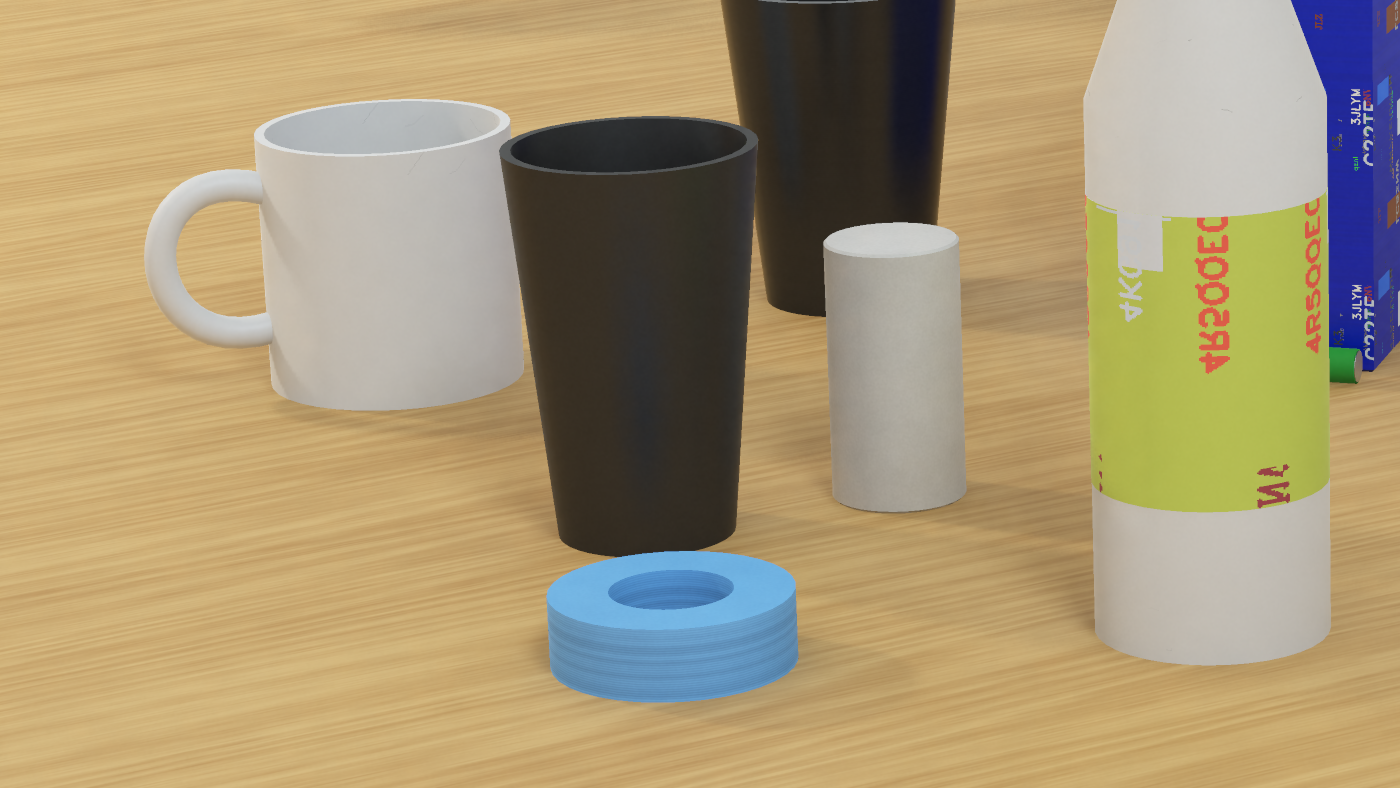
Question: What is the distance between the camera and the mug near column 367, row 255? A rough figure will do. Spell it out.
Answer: One hundred forty-three centimetres.

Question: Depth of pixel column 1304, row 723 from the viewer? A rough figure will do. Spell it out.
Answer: One hundred fourteen centimetres.

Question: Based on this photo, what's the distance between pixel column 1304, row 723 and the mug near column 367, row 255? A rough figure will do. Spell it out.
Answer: Forty centimetres.

